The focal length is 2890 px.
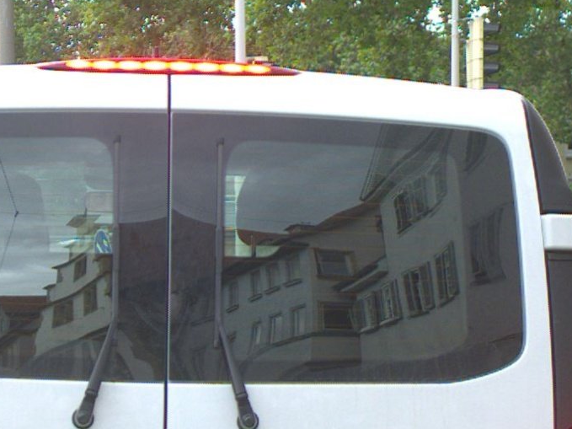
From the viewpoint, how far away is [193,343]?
215 inches

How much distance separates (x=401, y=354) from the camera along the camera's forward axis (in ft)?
18.1

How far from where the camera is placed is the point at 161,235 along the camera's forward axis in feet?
18.1

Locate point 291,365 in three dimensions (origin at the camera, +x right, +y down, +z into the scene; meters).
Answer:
(0.01, 0.29, 5.60)

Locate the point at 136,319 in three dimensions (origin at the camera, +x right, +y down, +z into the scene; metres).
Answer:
(-0.28, 0.20, 5.46)

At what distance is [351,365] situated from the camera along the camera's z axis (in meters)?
5.50

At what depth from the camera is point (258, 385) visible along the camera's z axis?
5.44 m

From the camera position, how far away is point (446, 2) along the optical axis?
55.8 metres

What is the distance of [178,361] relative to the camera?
545cm

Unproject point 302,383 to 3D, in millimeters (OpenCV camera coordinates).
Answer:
(31, 312, 5398)

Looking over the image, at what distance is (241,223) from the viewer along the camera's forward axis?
543 centimetres

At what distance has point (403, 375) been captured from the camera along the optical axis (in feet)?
18.1

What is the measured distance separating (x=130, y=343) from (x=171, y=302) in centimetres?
12
